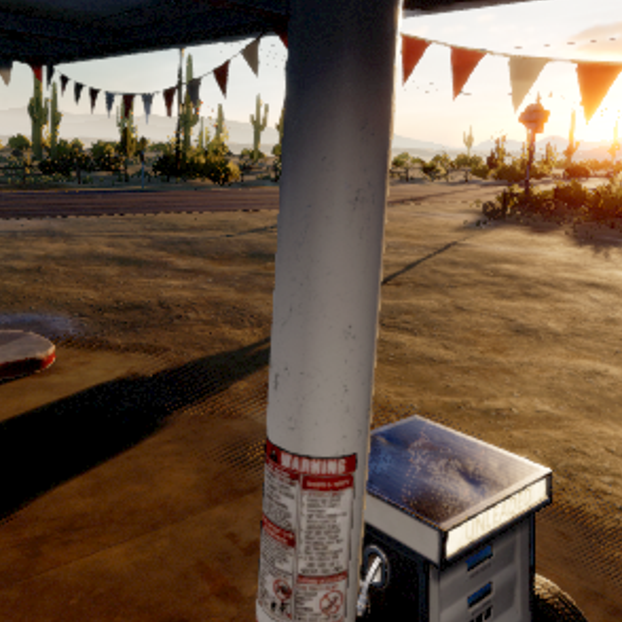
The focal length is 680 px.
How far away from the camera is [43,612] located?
437 centimetres

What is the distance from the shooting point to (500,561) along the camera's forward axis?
260cm

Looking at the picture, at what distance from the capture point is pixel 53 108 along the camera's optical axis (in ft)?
157

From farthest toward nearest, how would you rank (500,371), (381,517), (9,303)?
(9,303) > (500,371) > (381,517)

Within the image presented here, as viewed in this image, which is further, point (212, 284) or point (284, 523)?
point (212, 284)

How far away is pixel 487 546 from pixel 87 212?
65.7 feet

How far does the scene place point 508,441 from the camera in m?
7.30

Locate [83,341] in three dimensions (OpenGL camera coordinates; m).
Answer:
(-3.25, -0.38, -9.69)

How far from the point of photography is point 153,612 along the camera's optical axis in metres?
4.40

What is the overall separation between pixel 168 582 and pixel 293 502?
3339mm

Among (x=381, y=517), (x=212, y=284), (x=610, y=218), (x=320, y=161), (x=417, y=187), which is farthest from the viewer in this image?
(x=417, y=187)

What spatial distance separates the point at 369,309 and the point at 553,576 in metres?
4.15

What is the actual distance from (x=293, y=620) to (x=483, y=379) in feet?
25.1

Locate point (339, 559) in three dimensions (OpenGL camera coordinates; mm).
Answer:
(70, -622, -1825)

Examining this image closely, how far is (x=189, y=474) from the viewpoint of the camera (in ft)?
20.0

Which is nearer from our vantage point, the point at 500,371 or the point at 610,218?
the point at 500,371

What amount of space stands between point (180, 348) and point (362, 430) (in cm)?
815

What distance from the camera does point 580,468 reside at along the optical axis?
22.2ft

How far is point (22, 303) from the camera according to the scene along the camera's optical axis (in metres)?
11.1

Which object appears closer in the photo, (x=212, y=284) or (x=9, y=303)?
(x=9, y=303)

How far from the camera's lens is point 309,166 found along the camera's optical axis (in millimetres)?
1585

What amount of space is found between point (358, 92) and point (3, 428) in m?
6.29

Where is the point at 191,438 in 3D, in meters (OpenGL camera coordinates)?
(-1.18, -1.21, -6.81)
